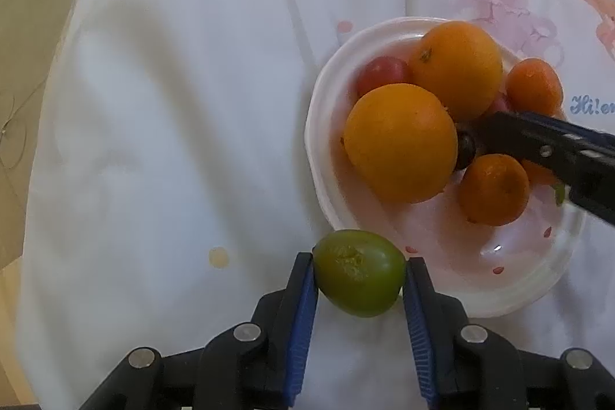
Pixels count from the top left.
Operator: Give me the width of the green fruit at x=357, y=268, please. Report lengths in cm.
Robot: That'd be about 3.2 centimetres.
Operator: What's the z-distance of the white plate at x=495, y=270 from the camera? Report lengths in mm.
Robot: Estimated at 200 millimetres.
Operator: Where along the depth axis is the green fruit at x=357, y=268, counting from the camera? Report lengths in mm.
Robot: About 110 millimetres.
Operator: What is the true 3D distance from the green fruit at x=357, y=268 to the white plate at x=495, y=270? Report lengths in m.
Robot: ~0.126 metres
